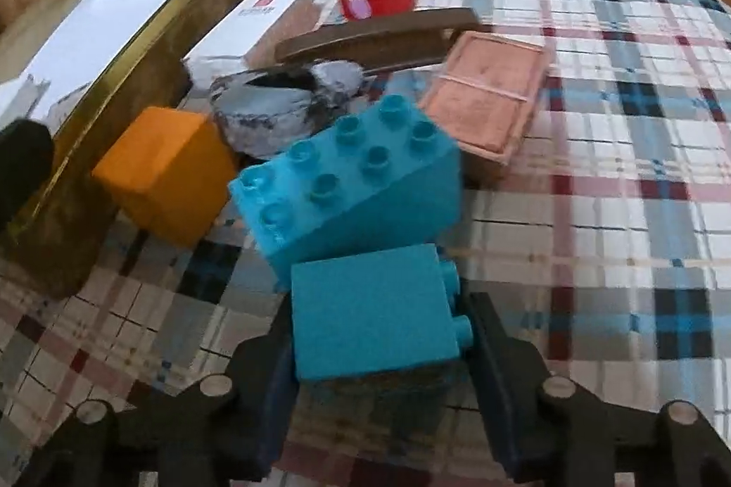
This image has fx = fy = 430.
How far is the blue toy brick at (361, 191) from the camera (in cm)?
12.0
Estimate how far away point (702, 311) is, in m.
0.11
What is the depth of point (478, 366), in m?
0.09
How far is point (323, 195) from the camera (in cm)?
11.4
